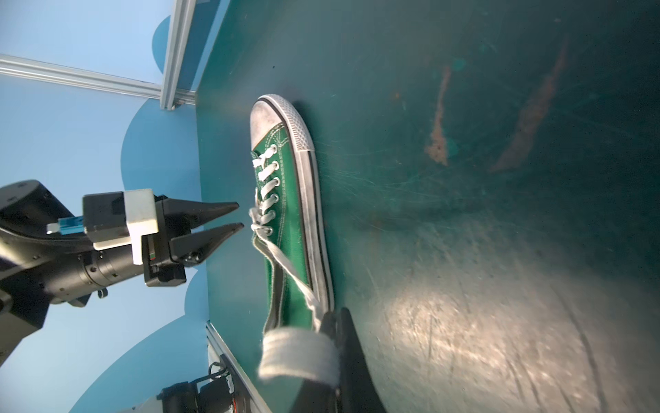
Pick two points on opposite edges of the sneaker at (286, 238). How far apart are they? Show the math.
Real size ≈ 7.3 cm
Endpoints: (253, 240), (324, 236)
Size in pixels = sqrt((324 - 253)^2 + (240 - 236)^2) = 71 px
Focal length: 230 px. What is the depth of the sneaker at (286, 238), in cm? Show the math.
Distance = focal length * real size / size in pixels = 230 * 7.3 / 71 = 23.6 cm
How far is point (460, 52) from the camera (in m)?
0.138
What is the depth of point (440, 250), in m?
0.152
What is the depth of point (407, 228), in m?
0.170
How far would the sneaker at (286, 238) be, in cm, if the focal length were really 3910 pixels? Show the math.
Distance = focal length * real size / size in pixels = 3910 * 7.3 / 71 = 402.0 cm
